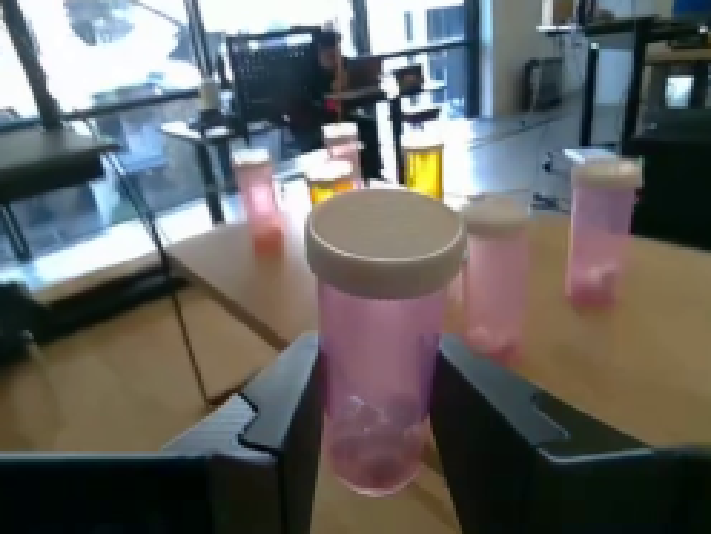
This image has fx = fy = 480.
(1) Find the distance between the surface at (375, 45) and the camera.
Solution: approx. 4.26 m
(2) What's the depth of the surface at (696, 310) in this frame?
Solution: approx. 0.21 m
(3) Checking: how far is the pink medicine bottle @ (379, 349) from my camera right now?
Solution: approx. 0.08 m
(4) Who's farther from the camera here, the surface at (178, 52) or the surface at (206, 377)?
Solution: the surface at (178, 52)
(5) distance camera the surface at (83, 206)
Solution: approx. 3.27 m
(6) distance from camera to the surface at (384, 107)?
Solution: approx. 3.29 m
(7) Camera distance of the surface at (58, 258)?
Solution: approx. 3.08 m
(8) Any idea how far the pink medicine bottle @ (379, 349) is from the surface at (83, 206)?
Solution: approx. 3.74 m
